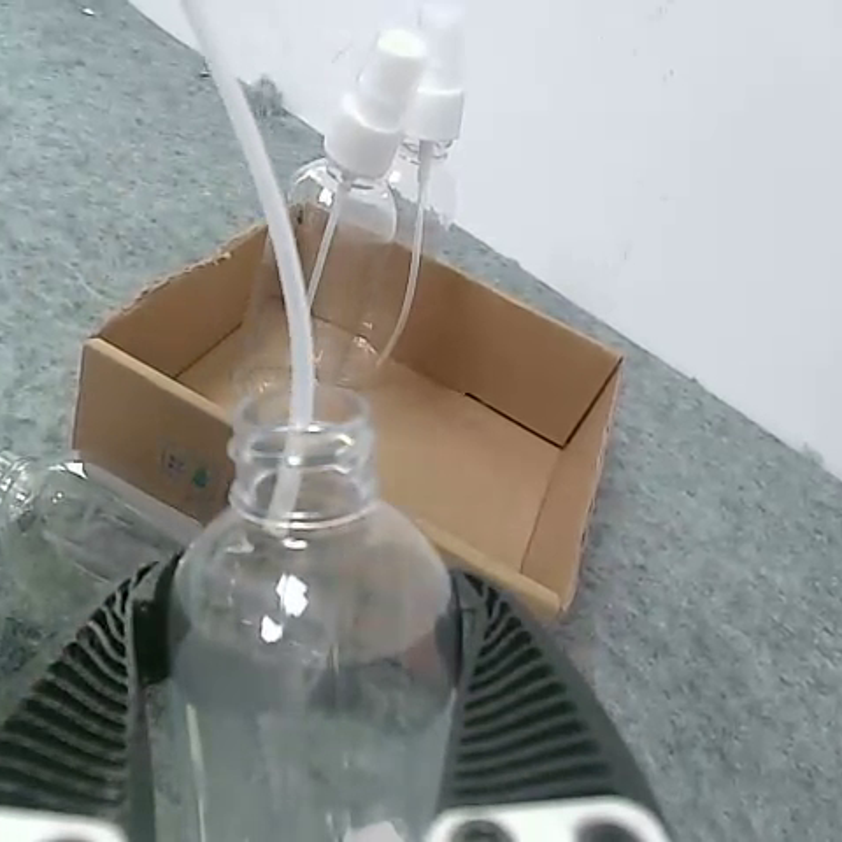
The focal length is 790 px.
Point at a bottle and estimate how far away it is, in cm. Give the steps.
Location: (314, 621)
Opposite edges: (169, 614), (458, 614)
Span in pixels = 458 - 169 = 289 px
Real span ≈ 4.4 cm
Distance = focal length · real span / span in pixels = 790 · 4.4 / 289 = 12.0 cm
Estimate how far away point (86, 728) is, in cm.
9.4
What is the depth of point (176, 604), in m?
0.123
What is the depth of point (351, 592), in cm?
11.8
